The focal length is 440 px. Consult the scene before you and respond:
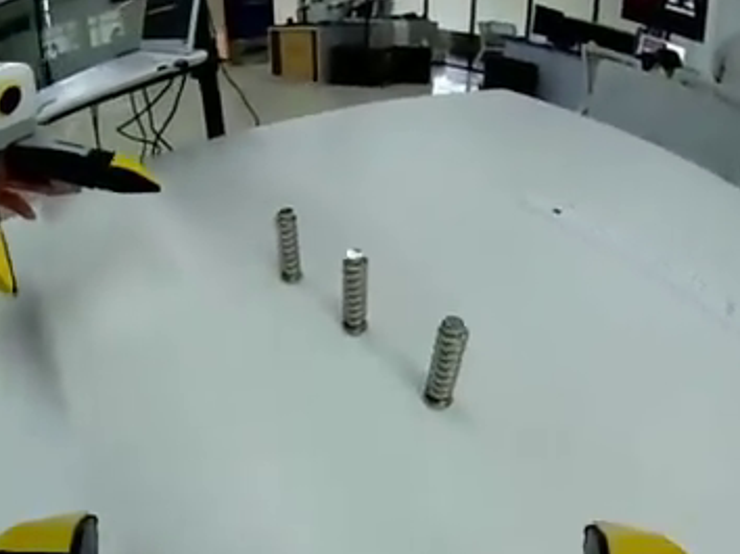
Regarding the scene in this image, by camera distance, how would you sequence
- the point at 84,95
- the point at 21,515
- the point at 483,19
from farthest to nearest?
the point at 483,19, the point at 84,95, the point at 21,515

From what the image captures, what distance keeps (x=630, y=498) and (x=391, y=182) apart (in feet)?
1.31

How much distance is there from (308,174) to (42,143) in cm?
30.7

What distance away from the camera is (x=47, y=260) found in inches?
14.69

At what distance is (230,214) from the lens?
435 millimetres

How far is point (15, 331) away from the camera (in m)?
0.28

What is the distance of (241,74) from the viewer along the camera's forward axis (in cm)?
527.2

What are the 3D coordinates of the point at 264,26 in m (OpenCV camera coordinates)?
(-1.326, -3.456, 5.220)

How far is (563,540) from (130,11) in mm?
6692

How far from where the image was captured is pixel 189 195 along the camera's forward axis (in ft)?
1.56

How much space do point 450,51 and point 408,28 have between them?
2.113 ft

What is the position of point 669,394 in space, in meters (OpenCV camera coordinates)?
(0.210, 0.072, 0.248)

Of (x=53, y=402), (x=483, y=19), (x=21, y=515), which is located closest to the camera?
(x=21, y=515)

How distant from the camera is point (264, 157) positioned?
0.57 metres

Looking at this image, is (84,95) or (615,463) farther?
(84,95)

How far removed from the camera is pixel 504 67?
4224 millimetres

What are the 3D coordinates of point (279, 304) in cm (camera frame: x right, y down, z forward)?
(-6.5, 1.9, 31.3)

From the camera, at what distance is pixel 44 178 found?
0.29 m

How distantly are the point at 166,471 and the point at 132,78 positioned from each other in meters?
0.51

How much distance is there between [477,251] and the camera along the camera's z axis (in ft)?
1.25

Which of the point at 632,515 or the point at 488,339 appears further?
the point at 488,339

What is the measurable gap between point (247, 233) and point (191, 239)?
5.4 centimetres

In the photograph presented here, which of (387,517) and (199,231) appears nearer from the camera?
(387,517)
